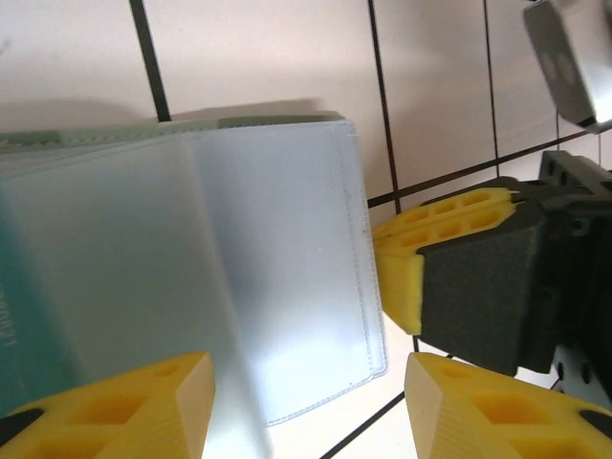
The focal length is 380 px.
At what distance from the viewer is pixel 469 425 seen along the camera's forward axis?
6.0 centimetres

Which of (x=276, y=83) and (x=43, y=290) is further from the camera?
(x=276, y=83)

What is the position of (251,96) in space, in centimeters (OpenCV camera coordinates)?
(-1.8, -4.6, 12.9)

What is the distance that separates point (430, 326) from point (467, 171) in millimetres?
116

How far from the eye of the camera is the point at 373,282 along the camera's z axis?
14.4 cm

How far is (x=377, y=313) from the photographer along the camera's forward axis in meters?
0.146

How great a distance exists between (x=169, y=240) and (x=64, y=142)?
3.6 centimetres

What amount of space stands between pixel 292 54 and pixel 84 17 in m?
0.067

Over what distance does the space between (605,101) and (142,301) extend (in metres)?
0.137

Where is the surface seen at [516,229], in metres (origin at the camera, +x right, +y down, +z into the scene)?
(0.064, -0.001, 0.112)

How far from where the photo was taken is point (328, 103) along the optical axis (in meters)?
0.150

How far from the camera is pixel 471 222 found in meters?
0.132

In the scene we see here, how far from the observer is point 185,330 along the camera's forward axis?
109 millimetres

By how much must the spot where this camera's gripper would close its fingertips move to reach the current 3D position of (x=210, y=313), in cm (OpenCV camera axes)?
(-2.9, -1.0, 1.8)

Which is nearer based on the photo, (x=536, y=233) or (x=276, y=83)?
(x=536, y=233)

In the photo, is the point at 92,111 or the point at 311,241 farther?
the point at 311,241

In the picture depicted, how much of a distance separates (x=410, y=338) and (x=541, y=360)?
68 millimetres

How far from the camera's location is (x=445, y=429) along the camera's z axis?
69mm

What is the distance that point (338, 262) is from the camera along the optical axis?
137 millimetres

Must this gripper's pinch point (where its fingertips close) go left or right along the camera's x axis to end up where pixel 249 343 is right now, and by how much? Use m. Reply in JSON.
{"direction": "left", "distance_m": 0.019}

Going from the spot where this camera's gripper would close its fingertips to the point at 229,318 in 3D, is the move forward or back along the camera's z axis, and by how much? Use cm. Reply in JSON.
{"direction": "forward", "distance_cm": 2.1}

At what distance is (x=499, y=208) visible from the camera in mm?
128

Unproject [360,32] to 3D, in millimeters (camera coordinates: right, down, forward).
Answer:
(23, -84, 158)

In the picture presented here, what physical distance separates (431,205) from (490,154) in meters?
0.101

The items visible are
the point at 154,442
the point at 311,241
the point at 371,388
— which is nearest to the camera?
the point at 154,442

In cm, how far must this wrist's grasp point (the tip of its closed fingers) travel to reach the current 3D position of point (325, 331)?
4.2

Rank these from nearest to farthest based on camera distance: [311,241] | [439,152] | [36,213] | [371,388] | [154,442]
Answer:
1. [154,442]
2. [36,213]
3. [311,241]
4. [371,388]
5. [439,152]
